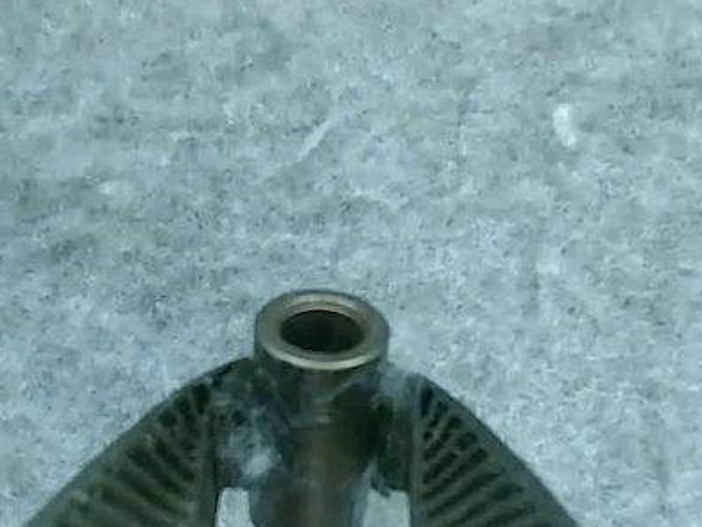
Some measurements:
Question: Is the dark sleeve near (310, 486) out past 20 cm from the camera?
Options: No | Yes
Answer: No

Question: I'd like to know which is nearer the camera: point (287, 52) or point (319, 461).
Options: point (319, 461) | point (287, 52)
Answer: point (319, 461)

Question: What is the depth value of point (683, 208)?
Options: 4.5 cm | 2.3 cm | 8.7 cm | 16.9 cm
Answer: 16.9 cm

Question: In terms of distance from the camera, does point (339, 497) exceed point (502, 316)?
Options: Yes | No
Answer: No

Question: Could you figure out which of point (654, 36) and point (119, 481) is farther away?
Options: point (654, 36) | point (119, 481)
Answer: point (654, 36)

